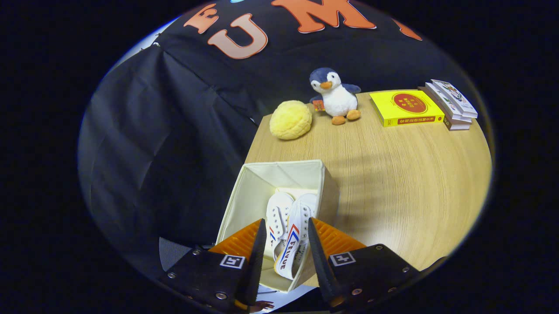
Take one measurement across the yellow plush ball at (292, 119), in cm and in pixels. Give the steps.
Real size ≈ 14.7 cm
Endpoints: (270, 119), (312, 119)
Size in pixels = 312 - 270 = 42 px
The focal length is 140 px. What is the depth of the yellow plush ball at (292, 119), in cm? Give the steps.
Depth = focal length × real size / size in pixels = 140 × 14.7 / 42 = 49.0 cm
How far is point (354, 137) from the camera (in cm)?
40.8
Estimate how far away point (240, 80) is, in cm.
71.5
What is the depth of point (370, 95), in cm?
41.8
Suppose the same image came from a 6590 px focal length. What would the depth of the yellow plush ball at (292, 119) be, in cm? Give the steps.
Depth = focal length × real size / size in pixels = 6590 × 14.7 / 42 = 2306.5 cm
